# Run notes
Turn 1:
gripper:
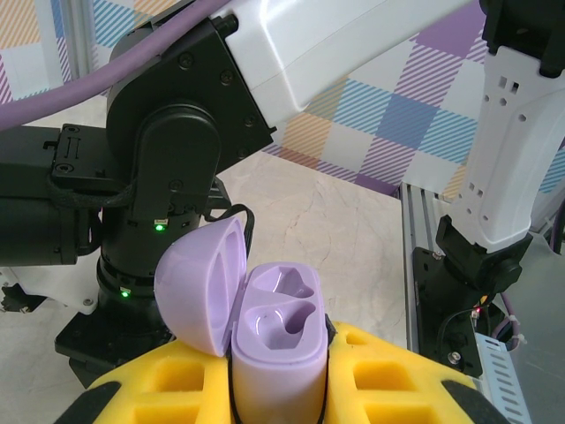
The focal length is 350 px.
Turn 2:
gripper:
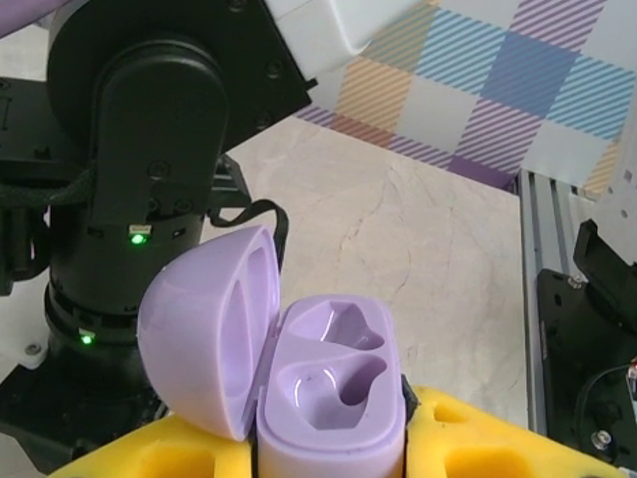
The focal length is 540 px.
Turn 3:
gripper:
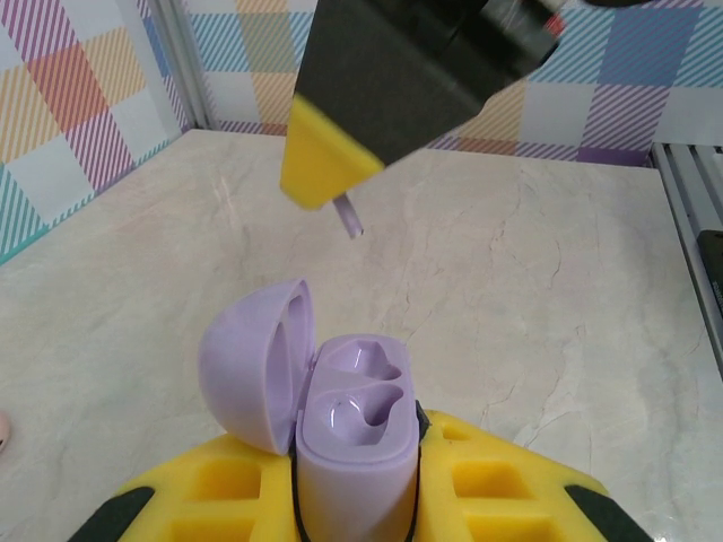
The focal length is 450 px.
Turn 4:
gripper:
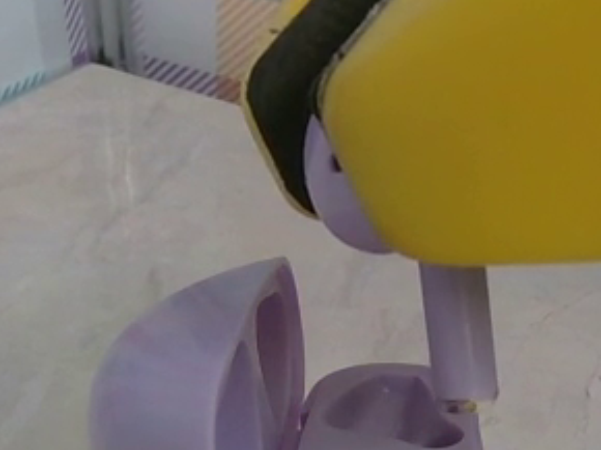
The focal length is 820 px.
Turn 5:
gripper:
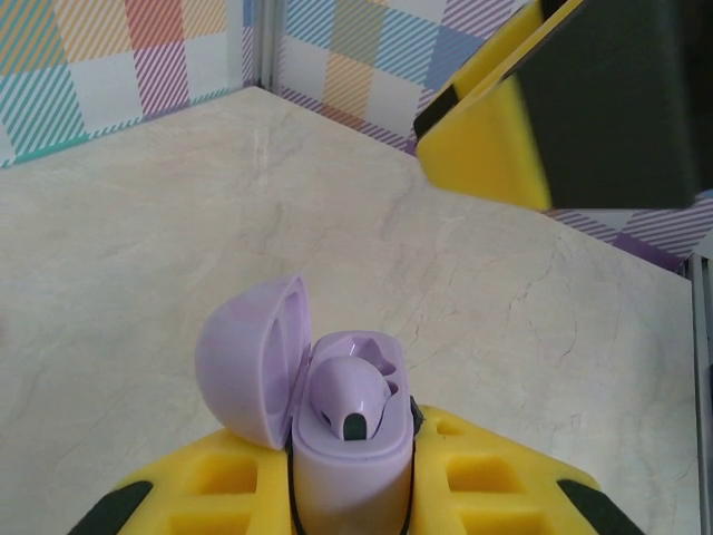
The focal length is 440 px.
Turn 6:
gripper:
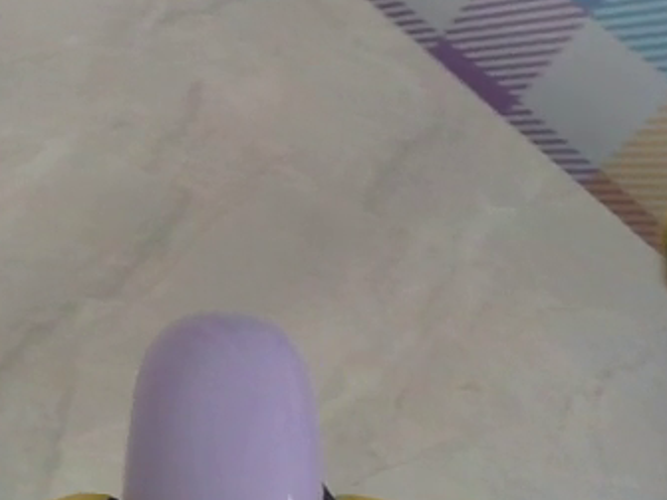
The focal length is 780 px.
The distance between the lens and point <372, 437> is 14.2 in.
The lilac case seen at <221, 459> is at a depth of 2.8 in.
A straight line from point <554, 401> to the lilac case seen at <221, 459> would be 15.6 in long.
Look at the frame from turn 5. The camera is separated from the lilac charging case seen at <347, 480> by 2.5 in.
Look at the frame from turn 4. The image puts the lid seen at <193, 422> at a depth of 2.5 in.
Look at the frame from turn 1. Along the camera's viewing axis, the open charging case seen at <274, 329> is 3.0 in out.
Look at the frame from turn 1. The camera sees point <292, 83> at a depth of 6.2 in.
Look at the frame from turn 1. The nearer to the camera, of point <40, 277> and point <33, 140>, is point <33, 140>.
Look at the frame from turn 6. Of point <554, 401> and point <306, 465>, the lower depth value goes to point <306, 465>.
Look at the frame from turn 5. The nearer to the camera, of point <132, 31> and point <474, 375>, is point <474, 375>.
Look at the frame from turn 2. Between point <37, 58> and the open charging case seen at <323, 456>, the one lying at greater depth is point <37, 58>.
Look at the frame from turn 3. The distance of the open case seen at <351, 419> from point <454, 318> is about 12.8 in.
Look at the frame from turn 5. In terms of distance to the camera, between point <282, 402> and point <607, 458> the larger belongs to point <607, 458>.
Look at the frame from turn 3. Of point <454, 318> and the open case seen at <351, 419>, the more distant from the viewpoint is point <454, 318>.
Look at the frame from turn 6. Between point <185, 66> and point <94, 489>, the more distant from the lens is point <185, 66>.
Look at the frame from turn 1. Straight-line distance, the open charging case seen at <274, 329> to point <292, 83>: 4.6 in.
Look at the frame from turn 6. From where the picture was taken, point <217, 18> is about 20.7 in away.
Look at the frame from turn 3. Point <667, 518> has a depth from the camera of 10.2 in.
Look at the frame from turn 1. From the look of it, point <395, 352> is 2.7 in from the camera.
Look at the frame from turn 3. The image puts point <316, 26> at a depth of 5.0 in.
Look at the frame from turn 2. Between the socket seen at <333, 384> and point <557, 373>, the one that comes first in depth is the socket seen at <333, 384>.
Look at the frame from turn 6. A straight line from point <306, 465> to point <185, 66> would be 16.9 in long.
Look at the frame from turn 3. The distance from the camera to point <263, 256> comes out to 18.8 in.
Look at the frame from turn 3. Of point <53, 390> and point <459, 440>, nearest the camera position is point <459, 440>.
